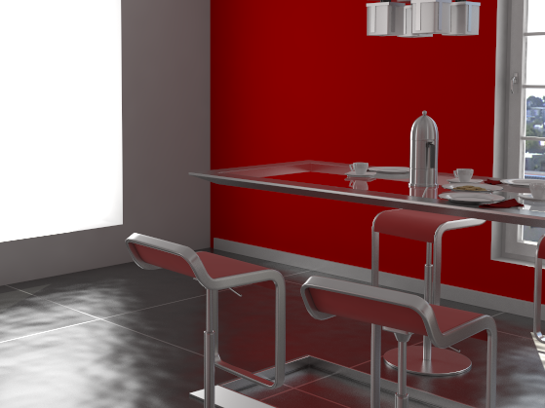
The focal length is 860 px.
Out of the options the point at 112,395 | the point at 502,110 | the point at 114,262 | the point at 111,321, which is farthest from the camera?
the point at 114,262

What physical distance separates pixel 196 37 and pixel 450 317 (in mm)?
4713

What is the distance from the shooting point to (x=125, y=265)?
21.2ft

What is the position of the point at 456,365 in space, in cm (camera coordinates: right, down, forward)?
(89, 78, 437)

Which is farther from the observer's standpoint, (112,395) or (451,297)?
(451,297)

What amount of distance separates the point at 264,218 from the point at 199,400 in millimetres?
2967

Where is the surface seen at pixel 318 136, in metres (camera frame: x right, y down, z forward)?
(0.33, -0.48, 6.25)

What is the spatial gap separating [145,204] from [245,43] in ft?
4.81

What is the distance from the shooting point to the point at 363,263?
6107 mm

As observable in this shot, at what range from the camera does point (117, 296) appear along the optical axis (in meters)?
5.56

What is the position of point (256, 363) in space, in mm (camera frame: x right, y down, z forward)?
(-81, 787, 4351)

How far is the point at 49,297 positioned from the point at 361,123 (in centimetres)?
239

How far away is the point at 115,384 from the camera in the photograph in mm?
4011

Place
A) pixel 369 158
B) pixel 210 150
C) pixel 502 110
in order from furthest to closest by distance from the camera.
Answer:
1. pixel 210 150
2. pixel 369 158
3. pixel 502 110

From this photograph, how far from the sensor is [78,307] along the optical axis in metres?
5.28

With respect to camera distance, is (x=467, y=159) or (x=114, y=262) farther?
(x=114, y=262)

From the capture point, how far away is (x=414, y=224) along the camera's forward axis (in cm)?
421

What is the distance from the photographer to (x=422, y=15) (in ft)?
10.4

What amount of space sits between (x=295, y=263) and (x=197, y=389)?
2609mm

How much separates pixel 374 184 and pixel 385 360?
1.34 metres

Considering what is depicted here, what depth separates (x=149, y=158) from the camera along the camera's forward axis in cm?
659

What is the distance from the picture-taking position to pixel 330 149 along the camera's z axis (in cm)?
619

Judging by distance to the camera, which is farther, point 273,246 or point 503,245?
point 273,246
